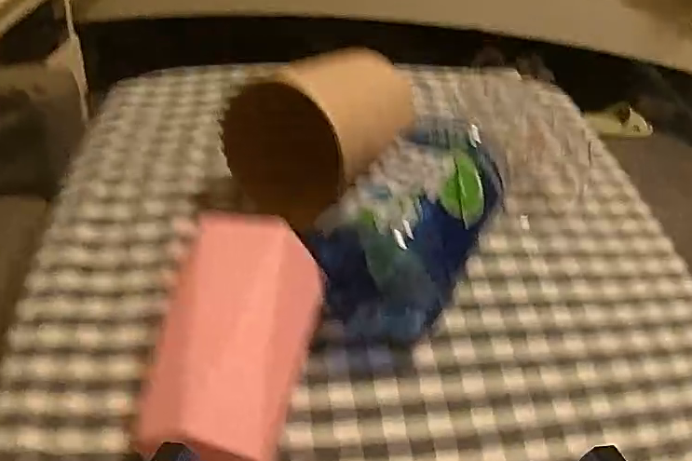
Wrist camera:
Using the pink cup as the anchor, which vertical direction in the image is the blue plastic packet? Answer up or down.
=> Up.
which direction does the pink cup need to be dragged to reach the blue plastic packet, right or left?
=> Right.
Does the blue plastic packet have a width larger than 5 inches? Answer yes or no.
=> No.
